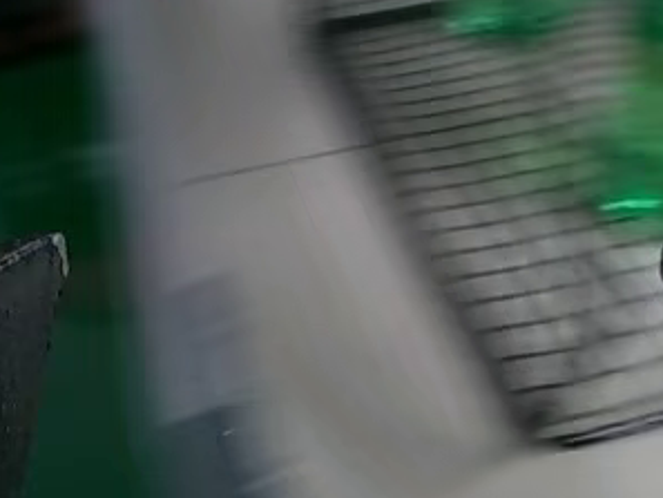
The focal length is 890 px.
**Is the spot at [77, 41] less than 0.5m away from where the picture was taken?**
yes

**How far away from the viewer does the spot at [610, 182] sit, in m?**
~0.288m

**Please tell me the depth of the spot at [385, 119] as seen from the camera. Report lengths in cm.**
~36.1cm

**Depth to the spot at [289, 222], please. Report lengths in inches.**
~12.2in

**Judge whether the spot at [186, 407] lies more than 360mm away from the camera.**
no

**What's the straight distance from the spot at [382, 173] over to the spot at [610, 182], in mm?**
~84mm

